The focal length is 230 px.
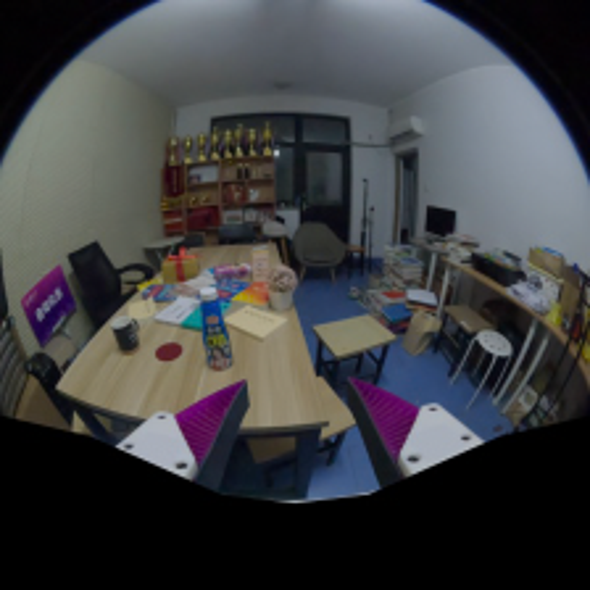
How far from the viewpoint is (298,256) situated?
309.1 centimetres

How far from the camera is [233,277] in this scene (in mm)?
1172

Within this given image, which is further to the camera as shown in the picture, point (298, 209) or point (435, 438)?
point (298, 209)

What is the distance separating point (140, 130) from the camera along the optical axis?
5.897 feet

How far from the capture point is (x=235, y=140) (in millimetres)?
2883

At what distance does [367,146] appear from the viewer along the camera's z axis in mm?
3261

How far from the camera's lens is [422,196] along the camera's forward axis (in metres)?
2.677

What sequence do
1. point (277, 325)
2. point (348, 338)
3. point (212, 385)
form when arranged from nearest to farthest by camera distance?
point (212, 385) < point (277, 325) < point (348, 338)

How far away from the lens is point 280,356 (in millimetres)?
623

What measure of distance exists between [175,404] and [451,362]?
204.5 centimetres

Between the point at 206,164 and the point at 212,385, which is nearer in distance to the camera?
the point at 212,385

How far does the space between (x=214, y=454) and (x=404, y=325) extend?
219.1 centimetres

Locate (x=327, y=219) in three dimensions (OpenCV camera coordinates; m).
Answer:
(0.546, -1.283, 3.840)

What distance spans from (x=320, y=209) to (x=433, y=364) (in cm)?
303.4

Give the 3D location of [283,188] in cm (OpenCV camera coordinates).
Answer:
(-22.0, -174.1, 352.6)

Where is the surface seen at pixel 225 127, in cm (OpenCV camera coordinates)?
(-118.0, -274.8, 292.5)

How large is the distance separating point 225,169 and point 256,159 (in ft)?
1.699

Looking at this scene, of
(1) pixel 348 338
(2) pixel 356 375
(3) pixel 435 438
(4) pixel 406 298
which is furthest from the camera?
(4) pixel 406 298

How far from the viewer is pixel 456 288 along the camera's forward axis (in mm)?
2191

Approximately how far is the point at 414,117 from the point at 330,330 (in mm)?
3129

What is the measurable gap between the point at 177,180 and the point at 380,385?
3.754m

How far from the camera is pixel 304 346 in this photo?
2.223 feet

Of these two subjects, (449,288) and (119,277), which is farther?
(449,288)
